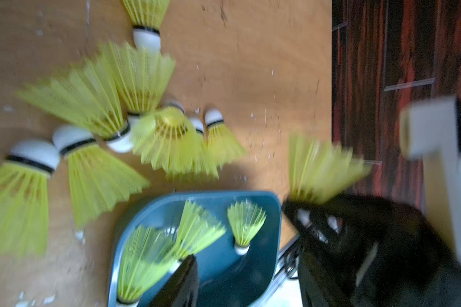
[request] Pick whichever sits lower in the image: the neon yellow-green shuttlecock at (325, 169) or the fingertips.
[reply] The fingertips
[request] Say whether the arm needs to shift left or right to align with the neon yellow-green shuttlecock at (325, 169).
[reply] right
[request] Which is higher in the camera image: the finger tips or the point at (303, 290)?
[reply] The finger tips
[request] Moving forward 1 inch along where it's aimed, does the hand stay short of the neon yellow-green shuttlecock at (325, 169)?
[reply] Yes
